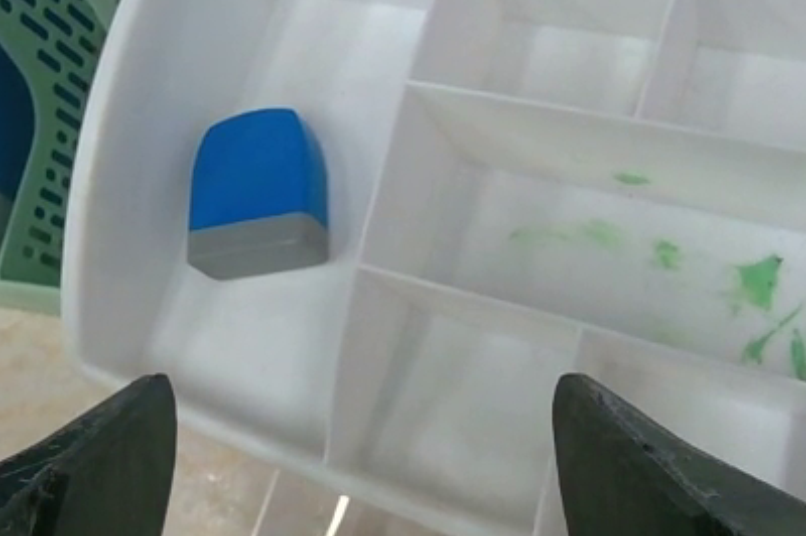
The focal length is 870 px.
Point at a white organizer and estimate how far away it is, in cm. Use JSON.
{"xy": [728, 234], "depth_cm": 24.7}
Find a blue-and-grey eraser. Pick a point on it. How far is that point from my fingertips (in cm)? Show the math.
Where the fingertips would meet: at (364, 392), depth ≈ 14.9 cm
Blue-and-grey eraser: at (258, 174), depth ≈ 28.3 cm
Forward = object depth - fingertip depth = 28.3 - 14.9 = 13.4 cm
Right of the fingertips ≈ -3.8 cm
Down from the fingertips ≈ -5.2 cm
Straight-line distance = √(forward² + right² + down²) = √(13.4² + (-3.8)² + (-5.2)²) = 14.9 cm
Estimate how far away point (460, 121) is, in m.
0.25
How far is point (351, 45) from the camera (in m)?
0.31
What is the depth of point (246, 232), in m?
0.28
